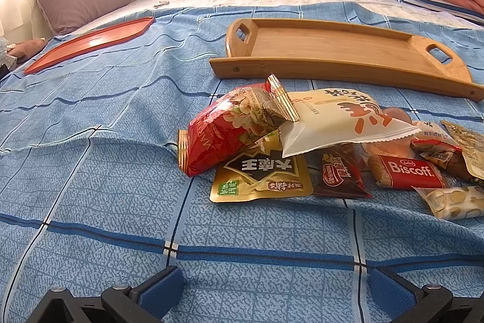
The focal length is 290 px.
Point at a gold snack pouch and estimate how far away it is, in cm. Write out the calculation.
Pixel: (257, 173)
Endpoints: (216, 169), (305, 161)
Size in the image = sqrt((305 - 216)^2 + (169 - 161)^2) = 89 px
Real size: about 6.3 cm
Depth = focal length * real size / size in the image = 290 * 6.3 / 89 = 20.5 cm
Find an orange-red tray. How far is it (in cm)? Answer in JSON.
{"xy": [116, 34], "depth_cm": 57.0}
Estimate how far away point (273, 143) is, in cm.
22.2
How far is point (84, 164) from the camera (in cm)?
20.1
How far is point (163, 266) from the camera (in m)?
0.147
